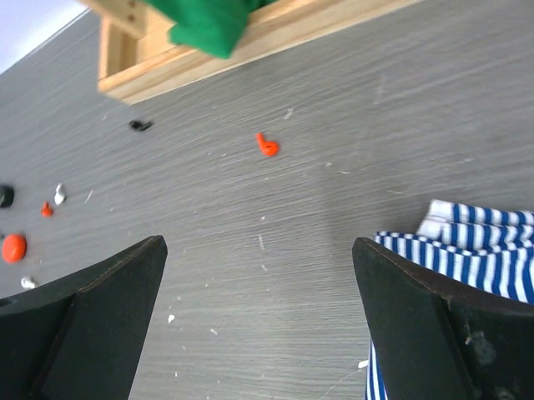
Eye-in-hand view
sideways move to the lone red earbud located at (267, 147):
right: 0.7 cm
fingers to the lone red earbud located at (267, 147) forward along the gripper's axis:
18.0 cm
